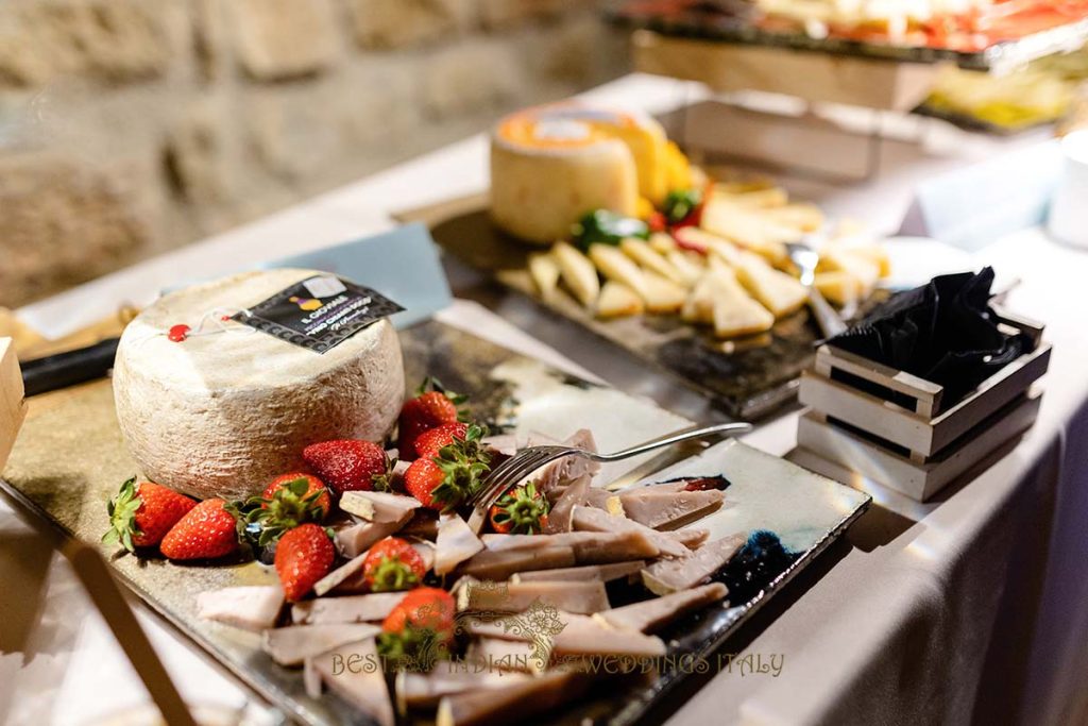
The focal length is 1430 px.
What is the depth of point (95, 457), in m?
0.98
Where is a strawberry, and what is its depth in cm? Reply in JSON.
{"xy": [143, 513], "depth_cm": 86.7}
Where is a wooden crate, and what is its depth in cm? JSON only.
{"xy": [915, 416], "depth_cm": 90.9}
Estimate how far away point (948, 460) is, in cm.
92.8
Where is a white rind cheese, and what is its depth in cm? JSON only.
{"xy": [243, 391], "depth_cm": 88.8}
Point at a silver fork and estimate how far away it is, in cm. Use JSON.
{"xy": [558, 452], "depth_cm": 88.8}
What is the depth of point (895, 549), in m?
0.89
